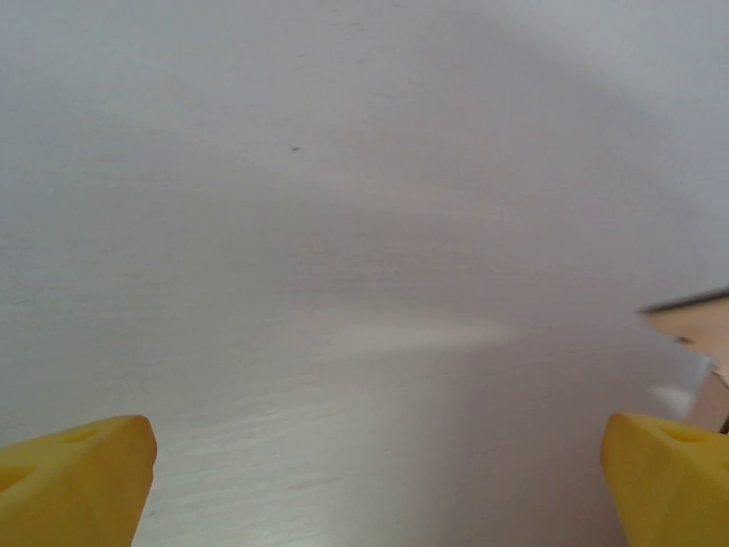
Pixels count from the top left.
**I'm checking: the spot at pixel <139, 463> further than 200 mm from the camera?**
Nope

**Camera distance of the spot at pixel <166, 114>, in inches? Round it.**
Somewhere near 6 in.

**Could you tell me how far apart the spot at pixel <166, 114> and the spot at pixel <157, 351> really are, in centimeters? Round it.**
7 cm

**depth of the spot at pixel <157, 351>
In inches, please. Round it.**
Roughly 5 in from the viewpoint.

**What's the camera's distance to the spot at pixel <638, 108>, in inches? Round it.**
Depth: 12 in.

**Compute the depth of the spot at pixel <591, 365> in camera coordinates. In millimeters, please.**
228 mm.

